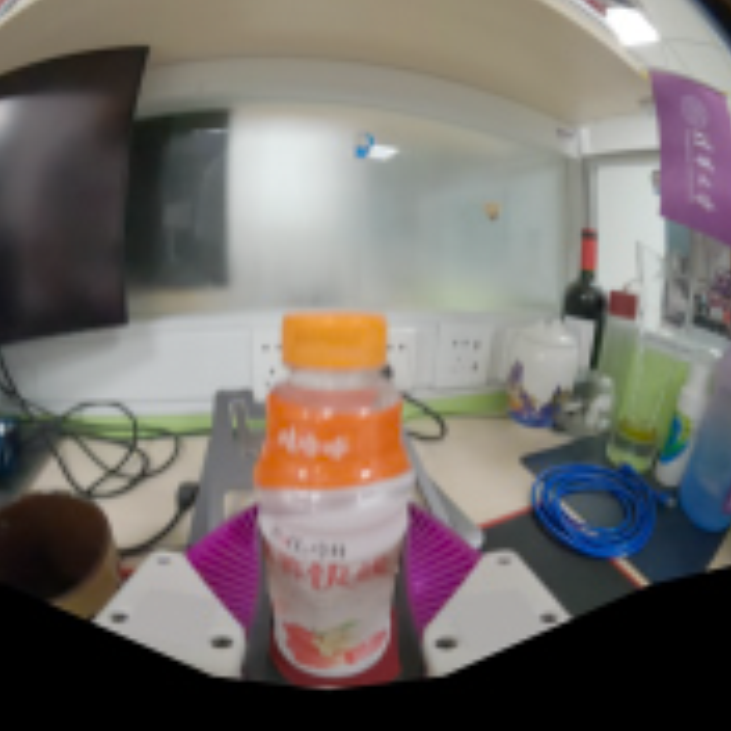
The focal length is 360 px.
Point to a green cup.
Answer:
(645, 396)

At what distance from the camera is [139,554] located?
0.218 m

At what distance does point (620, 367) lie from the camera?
1.304 feet

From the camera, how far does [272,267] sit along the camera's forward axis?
0.400 metres

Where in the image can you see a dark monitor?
(10, 209)

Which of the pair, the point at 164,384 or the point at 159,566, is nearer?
the point at 159,566

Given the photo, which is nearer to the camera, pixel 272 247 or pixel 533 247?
pixel 272 247

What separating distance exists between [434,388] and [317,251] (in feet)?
0.757

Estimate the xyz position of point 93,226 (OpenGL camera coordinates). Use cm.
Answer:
(-26.0, 13.6, -25.8)

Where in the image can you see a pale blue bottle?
(724, 429)

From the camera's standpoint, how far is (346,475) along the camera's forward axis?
10.5 cm

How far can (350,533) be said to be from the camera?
0.101 m

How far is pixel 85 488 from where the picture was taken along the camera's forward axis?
10.78 inches

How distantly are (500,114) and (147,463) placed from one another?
0.642 m

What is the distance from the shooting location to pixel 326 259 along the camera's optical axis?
1.362 ft

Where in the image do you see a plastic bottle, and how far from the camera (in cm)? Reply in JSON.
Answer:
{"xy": [334, 500], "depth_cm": 10.1}

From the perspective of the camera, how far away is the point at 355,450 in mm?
107

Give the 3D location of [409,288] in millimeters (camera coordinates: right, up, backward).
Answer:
(57, 98, -456)

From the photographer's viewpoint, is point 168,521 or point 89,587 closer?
point 89,587

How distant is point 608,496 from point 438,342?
28.8 cm

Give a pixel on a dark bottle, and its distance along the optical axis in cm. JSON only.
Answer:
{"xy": [583, 301], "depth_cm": 44.5}

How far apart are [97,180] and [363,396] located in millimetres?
345
